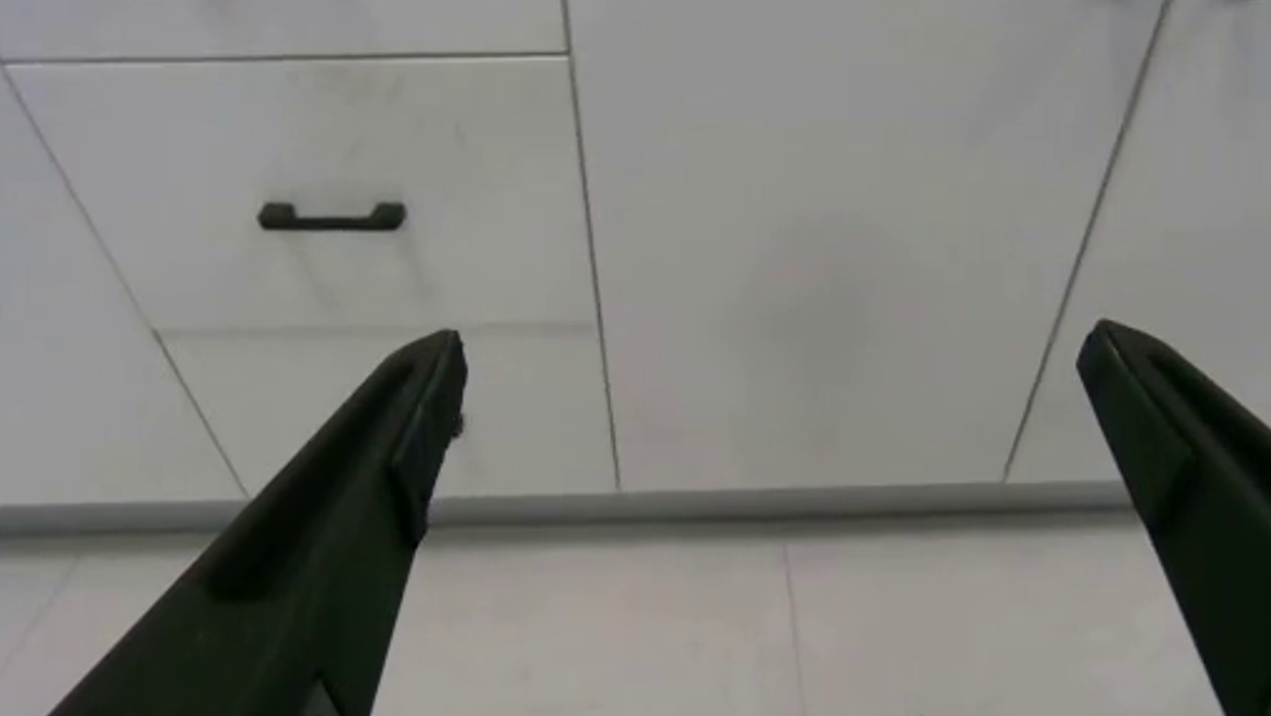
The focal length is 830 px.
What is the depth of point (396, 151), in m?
0.577
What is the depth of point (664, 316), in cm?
67.2
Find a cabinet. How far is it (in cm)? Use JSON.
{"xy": [849, 194], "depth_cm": 60.7}
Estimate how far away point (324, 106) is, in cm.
55.7
